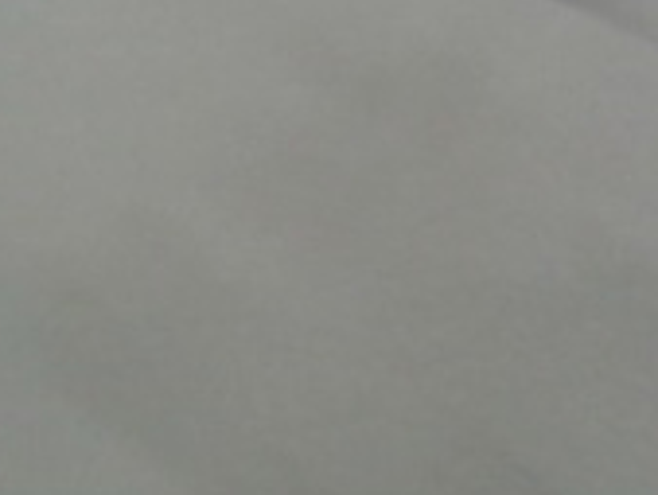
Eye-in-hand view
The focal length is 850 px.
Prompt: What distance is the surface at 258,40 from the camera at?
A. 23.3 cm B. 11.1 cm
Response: A

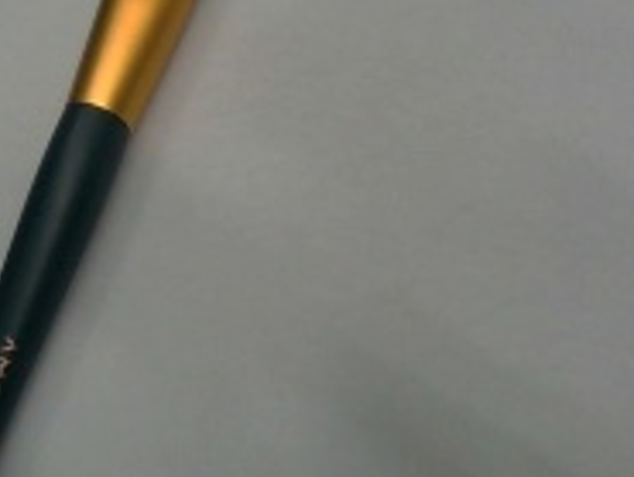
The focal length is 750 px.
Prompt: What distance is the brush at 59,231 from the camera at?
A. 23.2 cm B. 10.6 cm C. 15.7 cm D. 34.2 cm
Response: C

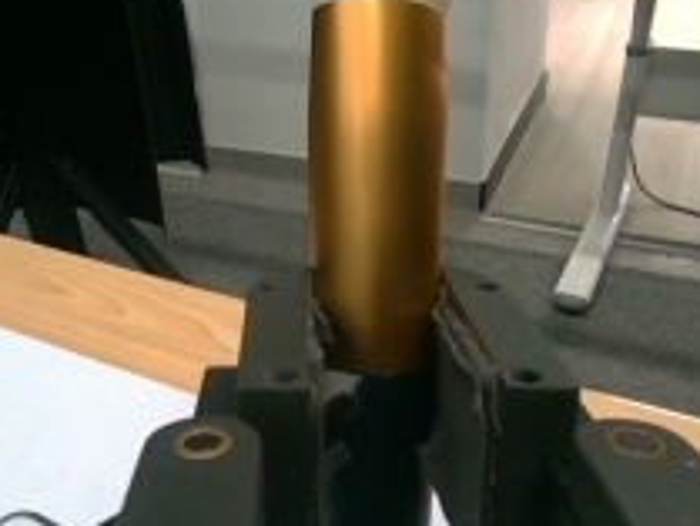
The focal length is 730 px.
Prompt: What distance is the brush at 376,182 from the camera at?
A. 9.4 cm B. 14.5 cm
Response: A

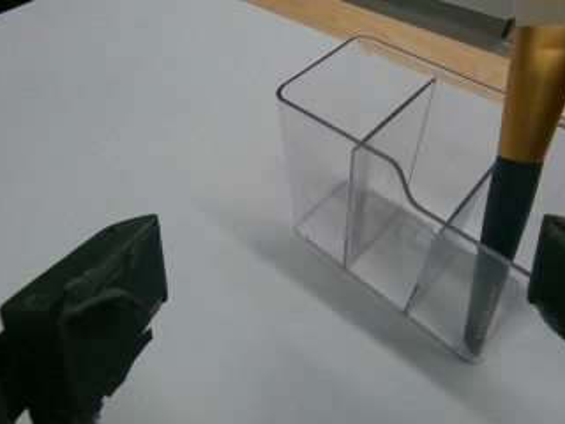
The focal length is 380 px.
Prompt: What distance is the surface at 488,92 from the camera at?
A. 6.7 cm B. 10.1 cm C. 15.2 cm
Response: C

